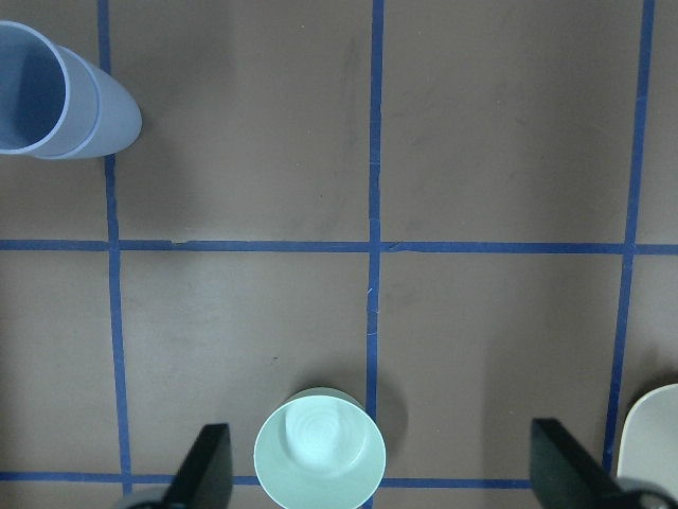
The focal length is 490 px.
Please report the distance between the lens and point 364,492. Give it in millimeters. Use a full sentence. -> In camera coordinates, point 364,492 has a depth of 453 mm.
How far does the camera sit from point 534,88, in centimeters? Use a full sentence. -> In this image, the depth of point 534,88 is roughly 44 cm.
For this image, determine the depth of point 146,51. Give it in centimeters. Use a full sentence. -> Point 146,51 sits 44 cm from the camera.
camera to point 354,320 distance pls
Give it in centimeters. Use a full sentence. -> From where the picture was taken, point 354,320 is about 47 cm away.
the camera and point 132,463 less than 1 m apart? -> yes
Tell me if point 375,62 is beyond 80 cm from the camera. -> no
